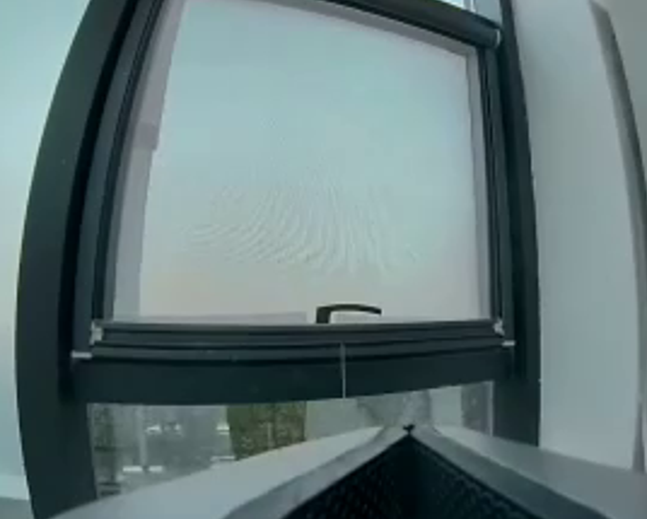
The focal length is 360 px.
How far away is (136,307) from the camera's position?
0.641 meters

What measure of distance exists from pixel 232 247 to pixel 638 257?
0.725 meters

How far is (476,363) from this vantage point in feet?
2.293

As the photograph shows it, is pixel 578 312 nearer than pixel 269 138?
Yes

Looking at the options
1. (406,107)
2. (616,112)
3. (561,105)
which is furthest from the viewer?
(406,107)

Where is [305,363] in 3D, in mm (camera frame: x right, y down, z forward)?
(-34, 180, 628)

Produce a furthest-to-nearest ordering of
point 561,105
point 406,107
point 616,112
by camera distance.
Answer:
point 406,107
point 561,105
point 616,112

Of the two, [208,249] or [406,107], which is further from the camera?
[406,107]

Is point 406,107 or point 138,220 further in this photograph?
point 406,107

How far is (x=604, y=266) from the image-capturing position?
1.752 feet

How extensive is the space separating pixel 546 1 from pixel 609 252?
65.1cm

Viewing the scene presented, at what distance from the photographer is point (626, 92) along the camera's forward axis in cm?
49.5

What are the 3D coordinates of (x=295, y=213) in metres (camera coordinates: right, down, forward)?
(-0.056, -0.090, 0.725)

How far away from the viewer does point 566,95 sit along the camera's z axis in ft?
2.068

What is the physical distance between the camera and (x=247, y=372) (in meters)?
0.605

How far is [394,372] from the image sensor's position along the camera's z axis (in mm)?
660

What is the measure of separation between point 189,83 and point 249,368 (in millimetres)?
565

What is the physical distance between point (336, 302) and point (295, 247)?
0.135m

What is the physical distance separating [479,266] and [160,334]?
66.8 cm

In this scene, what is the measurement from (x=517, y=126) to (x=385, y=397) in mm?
695

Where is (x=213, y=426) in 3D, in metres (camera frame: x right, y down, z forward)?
(-0.214, 0.309, 0.659)

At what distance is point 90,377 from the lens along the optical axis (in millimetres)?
549

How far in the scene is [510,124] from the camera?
759 millimetres
